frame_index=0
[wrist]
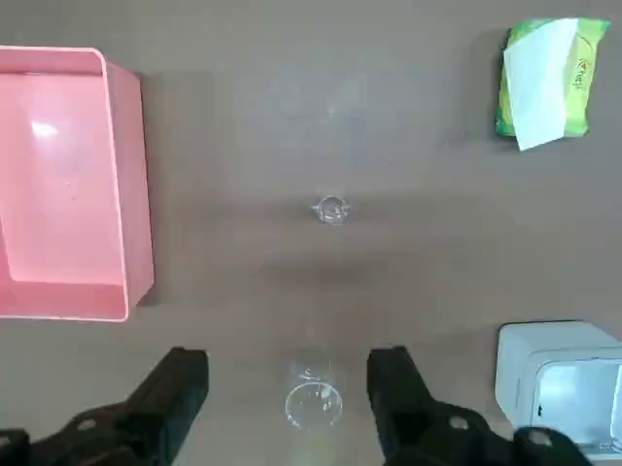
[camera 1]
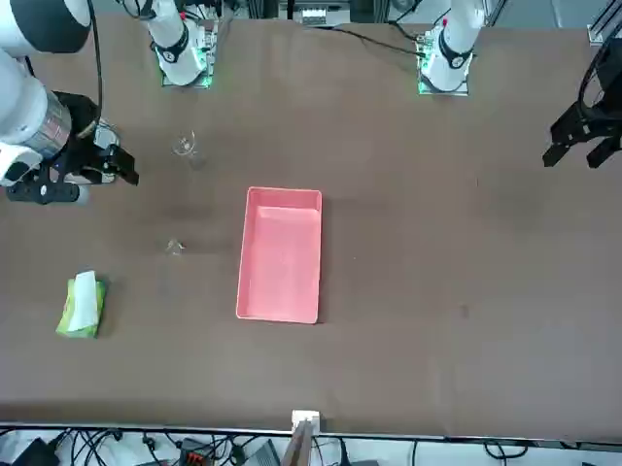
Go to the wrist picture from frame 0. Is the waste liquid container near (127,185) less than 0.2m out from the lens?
no
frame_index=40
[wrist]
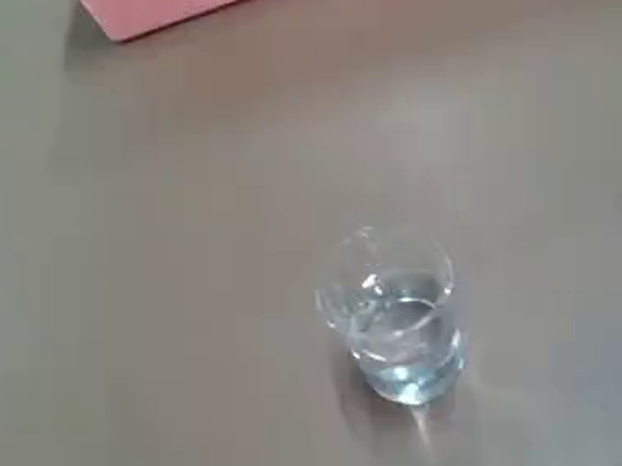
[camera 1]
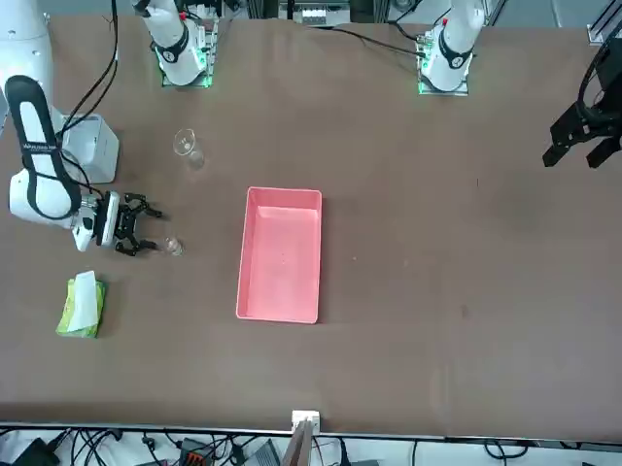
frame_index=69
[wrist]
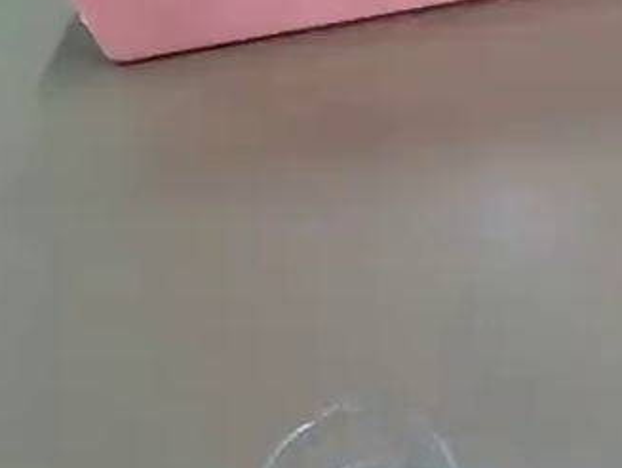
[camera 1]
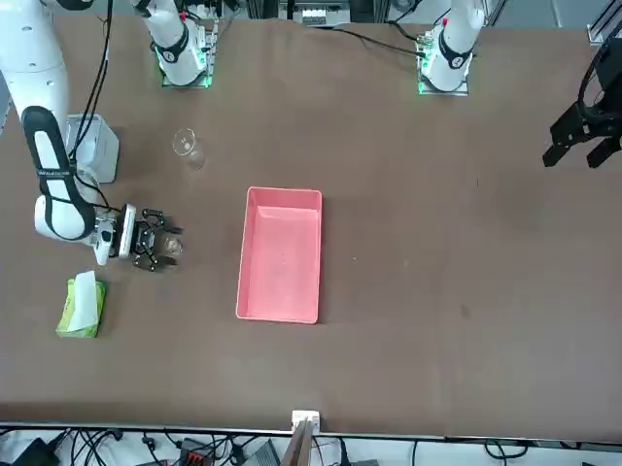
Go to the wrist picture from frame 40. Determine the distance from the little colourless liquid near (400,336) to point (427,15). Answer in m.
about 0.197m
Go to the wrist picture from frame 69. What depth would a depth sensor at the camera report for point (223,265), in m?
about 0.257m
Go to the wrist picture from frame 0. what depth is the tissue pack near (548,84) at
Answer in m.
about 0.434m
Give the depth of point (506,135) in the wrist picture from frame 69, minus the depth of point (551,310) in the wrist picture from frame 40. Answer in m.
0.061m
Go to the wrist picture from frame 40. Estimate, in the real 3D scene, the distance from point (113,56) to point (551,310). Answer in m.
about 0.307m
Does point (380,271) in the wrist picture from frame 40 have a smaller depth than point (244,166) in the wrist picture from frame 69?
yes
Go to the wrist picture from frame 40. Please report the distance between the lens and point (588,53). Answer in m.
about 0.279m
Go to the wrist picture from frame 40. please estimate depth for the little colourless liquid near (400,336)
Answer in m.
about 0.201m
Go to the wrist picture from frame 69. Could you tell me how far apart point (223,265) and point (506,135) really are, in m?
about 0.113m
